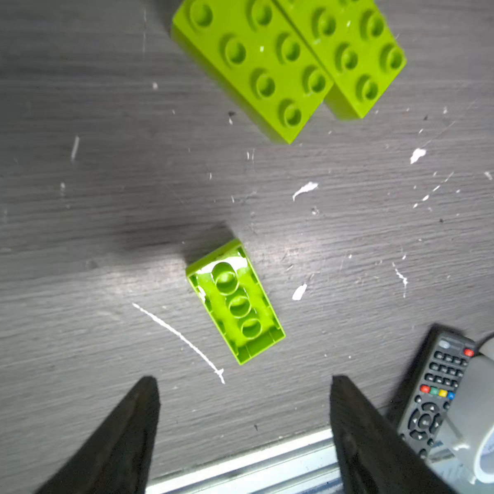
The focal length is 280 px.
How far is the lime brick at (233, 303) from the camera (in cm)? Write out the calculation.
Actual size ≈ 3.1 cm
Opposite edges: (211, 317), (262, 287)
Size in pixels = √((262 - 211)² + (317 - 287)²) = 59 px
Depth = focal length · actual size / size in pixels = 280 · 3.1 / 59 = 14.7 cm
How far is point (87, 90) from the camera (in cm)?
11.4
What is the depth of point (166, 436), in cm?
18.0
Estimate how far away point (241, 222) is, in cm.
14.9
